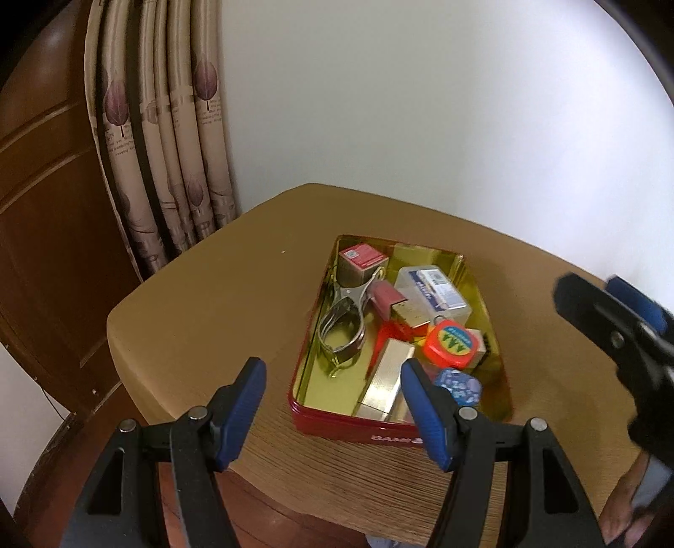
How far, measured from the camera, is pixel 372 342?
10.13 inches

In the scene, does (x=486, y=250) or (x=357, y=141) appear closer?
(x=486, y=250)

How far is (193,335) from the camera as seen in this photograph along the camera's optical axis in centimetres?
26.3

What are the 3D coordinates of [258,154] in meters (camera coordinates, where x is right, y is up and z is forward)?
(-0.224, 0.396, 0.665)

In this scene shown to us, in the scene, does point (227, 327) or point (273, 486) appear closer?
point (273, 486)

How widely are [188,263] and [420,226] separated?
16.63 inches

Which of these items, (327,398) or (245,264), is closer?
(327,398)

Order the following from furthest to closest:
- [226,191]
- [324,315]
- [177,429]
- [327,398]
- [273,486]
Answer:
[226,191]
[324,315]
[327,398]
[273,486]
[177,429]

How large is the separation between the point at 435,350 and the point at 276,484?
17.1cm

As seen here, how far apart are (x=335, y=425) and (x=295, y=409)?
2.9 centimetres

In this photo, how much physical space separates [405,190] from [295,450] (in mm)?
553

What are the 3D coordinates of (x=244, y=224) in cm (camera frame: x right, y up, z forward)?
(-17.1, 12.4, 46.2)

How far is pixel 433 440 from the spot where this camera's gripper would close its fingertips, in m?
0.069

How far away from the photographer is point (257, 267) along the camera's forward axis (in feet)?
1.180

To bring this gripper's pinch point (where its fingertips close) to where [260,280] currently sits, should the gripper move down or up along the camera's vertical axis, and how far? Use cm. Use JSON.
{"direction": "up", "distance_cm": 4.6}

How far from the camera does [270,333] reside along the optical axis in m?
0.273

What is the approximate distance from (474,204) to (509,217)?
0.286 feet

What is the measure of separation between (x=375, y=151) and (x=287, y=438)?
0.567m

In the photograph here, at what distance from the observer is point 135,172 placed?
0.477 m

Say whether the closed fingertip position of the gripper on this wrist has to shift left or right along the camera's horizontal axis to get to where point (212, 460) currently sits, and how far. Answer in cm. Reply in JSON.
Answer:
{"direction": "left", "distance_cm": 3.6}

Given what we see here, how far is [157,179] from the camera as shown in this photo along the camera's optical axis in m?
0.546

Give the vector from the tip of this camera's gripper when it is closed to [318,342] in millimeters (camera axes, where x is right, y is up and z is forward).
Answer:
(-15, -16, 114)

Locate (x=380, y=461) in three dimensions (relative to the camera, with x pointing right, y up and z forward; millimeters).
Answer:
(37, -138, 173)

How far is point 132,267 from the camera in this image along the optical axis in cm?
66.2

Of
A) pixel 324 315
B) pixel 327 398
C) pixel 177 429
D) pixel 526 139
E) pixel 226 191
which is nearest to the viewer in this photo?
pixel 177 429

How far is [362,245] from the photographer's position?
315mm

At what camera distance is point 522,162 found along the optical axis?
0.379 m
